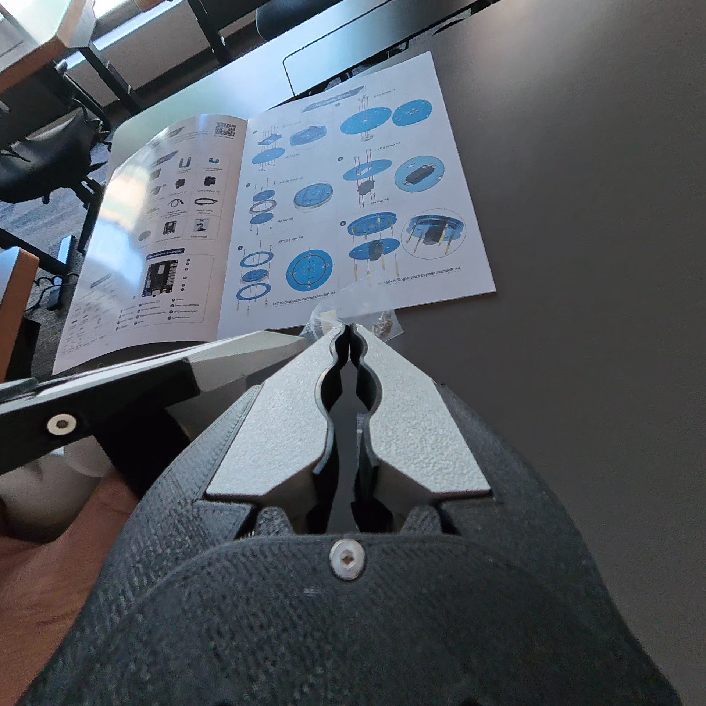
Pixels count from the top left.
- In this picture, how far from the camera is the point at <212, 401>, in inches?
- Looks like 4.9 inches.
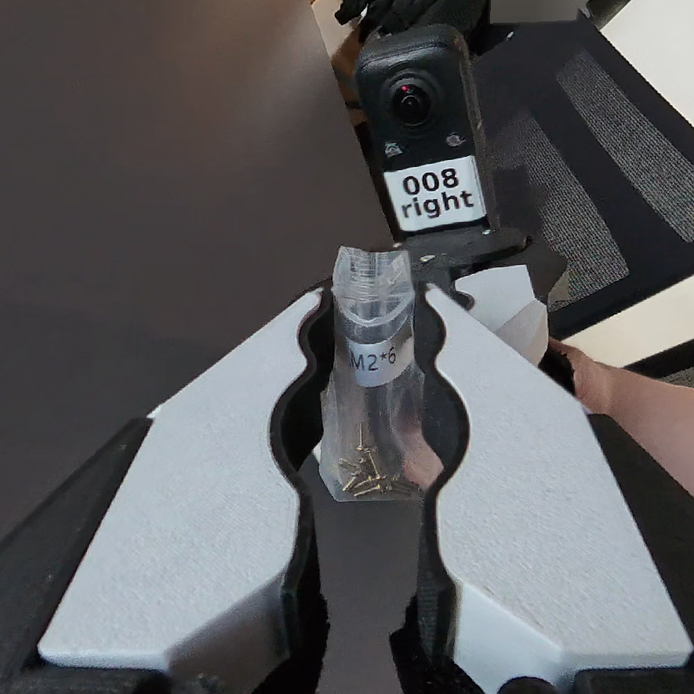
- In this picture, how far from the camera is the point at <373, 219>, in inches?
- Looks like 19.5 inches.
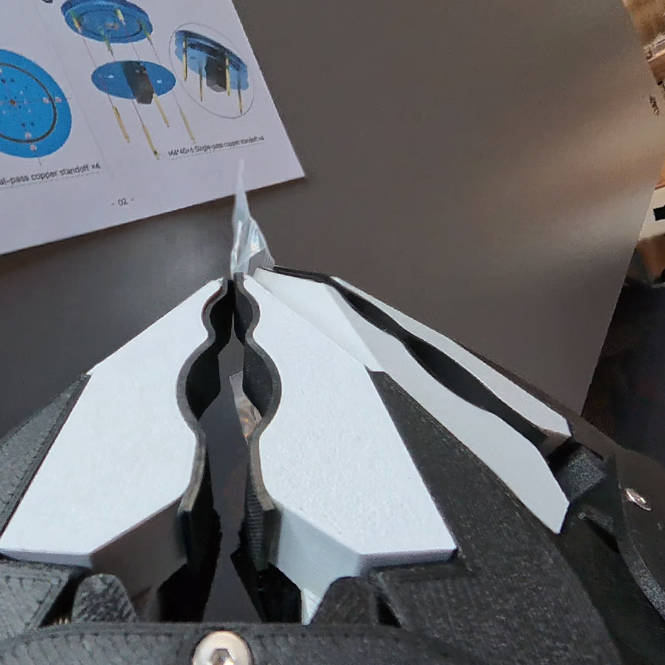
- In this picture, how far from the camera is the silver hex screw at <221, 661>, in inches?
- Looks like 2.0 inches.
